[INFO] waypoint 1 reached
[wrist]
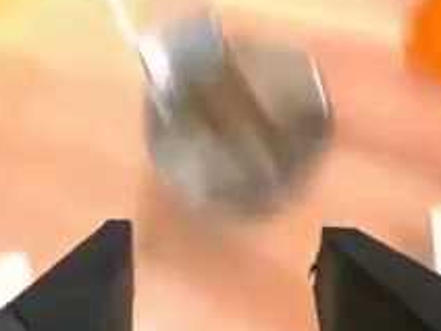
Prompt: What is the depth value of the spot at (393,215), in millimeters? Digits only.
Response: 313

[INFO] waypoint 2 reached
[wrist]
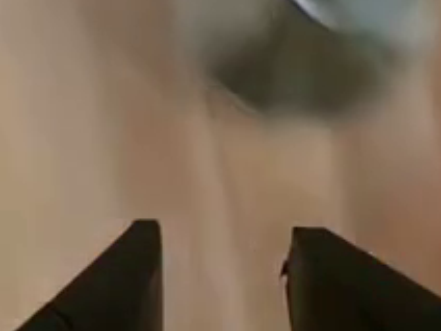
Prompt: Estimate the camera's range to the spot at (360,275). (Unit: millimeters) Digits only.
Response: 86

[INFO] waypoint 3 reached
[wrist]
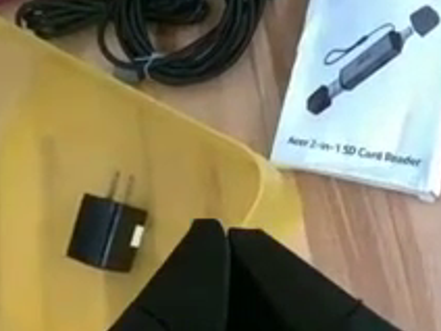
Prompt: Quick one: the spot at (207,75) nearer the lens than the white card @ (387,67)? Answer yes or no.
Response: No

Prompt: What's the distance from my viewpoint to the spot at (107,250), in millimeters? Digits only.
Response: 381

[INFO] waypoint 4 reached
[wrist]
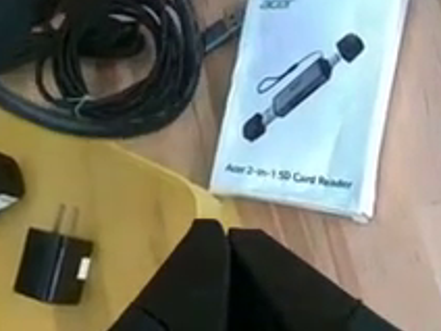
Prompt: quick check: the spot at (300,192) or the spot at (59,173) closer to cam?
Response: spot at (300,192)

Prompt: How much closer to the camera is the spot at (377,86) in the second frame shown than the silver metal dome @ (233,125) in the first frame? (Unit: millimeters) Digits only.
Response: 72

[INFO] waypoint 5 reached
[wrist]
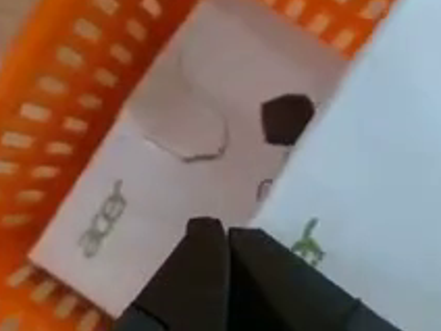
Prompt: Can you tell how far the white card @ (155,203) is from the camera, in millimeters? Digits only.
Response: 184

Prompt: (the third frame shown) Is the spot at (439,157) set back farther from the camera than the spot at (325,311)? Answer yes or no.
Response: Yes

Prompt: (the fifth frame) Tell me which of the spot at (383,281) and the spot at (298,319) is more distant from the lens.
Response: spot at (383,281)

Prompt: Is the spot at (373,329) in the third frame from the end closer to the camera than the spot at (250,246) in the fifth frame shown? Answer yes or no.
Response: Yes

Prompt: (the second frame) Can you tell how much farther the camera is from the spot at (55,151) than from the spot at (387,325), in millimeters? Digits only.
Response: 207

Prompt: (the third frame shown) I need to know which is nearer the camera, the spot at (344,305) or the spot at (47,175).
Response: spot at (344,305)

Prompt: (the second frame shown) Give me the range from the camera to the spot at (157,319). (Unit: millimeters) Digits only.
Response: 91

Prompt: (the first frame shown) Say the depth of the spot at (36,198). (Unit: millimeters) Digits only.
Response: 396

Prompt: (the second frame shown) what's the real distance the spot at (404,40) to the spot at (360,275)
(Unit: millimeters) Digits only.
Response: 204

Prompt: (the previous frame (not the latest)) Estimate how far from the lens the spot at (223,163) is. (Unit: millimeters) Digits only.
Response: 367

